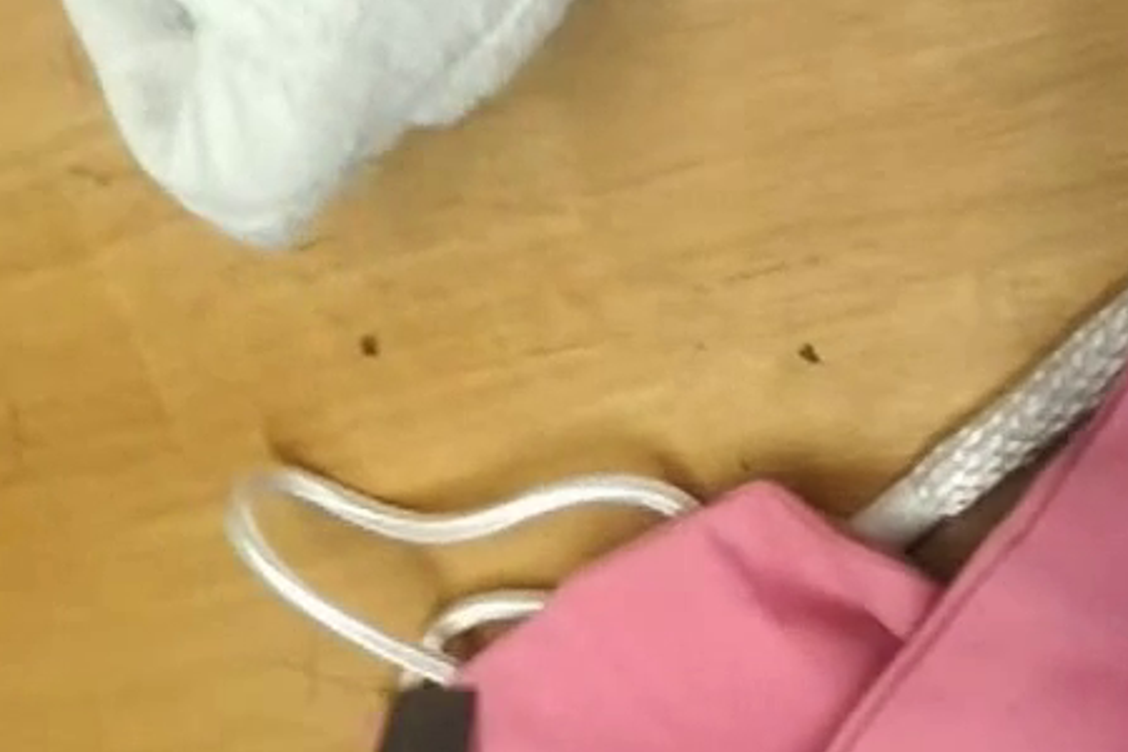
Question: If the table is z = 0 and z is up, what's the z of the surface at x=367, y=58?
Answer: 87 mm

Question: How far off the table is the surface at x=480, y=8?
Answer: 73 mm

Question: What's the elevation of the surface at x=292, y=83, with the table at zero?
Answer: 92 mm

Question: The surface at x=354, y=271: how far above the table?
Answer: 0 mm

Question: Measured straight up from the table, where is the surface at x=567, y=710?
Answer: 19 mm

